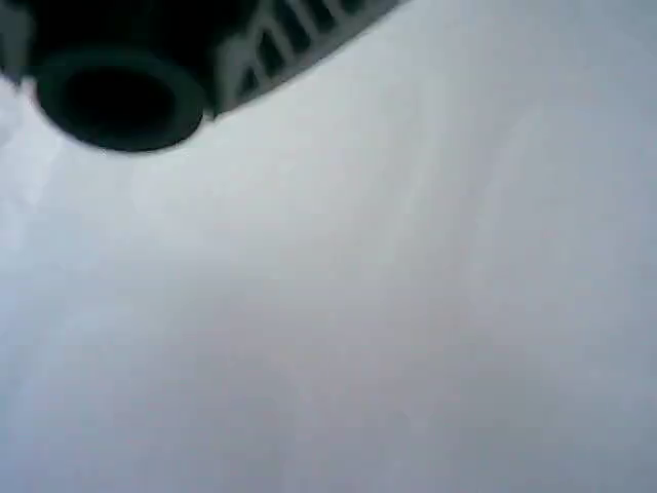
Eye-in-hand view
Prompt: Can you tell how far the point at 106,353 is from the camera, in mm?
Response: Roughly 211 mm from the viewpoint.

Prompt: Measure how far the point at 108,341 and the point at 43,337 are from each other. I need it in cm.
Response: About 2.9 cm, straight-line.

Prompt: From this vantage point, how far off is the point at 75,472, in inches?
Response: 8.2 in or so.

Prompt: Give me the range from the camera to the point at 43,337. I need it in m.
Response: The camera is 0.210 m from the point at 43,337.

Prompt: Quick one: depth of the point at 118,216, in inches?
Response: 8.4 in.

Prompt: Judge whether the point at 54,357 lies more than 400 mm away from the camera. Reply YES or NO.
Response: NO

